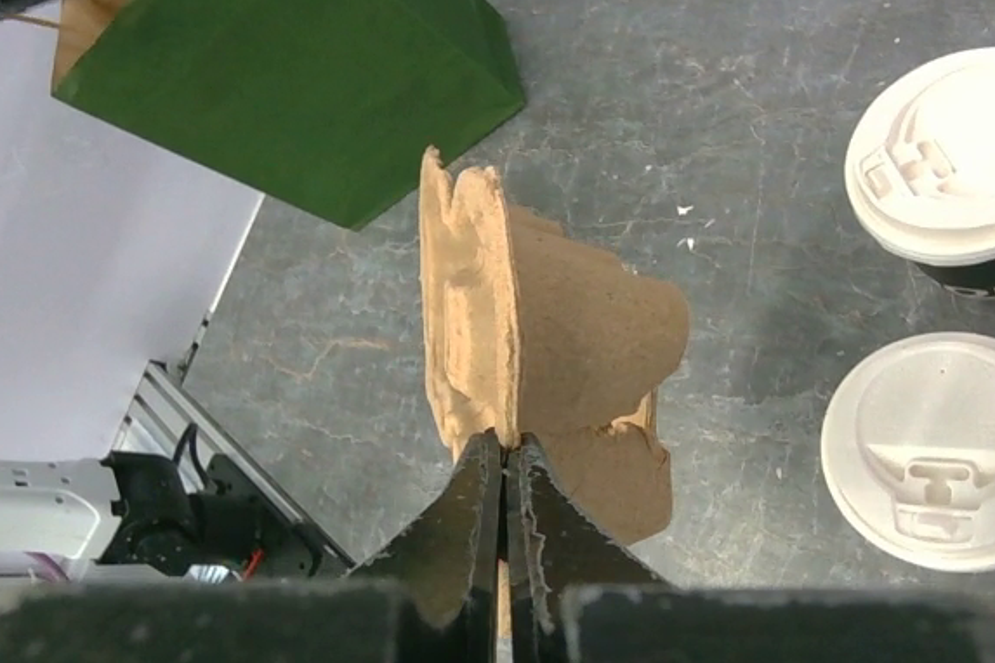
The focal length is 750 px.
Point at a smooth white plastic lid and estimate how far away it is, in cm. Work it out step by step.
Position in the image: (959, 438)
Endpoints: (958, 334), (958, 570)
Apparent size = 570 − 334 = 236 px
Physical size ≈ 8.6 cm
Distance from the camera = focal length × physical size ÷ apparent size = 750 × 8.6 ÷ 236 = 27.3 cm
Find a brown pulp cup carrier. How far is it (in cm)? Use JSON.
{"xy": [556, 330], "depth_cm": 14.6}
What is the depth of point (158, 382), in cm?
86.7
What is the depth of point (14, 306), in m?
0.775
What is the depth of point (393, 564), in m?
0.083
